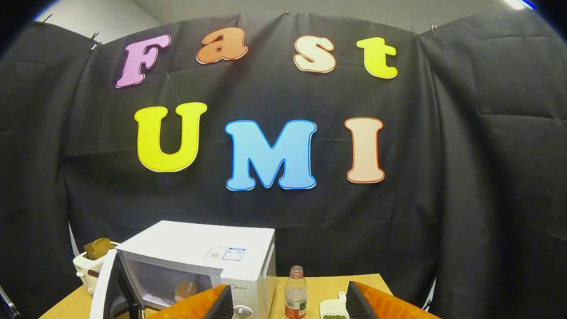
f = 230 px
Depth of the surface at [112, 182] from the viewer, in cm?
78.8

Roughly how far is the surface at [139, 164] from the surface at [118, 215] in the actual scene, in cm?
28.4

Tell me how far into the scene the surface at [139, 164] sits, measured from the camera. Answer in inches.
32.2

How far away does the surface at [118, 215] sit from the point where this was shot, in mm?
780

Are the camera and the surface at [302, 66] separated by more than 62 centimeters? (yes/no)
yes

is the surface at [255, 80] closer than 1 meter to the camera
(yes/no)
yes

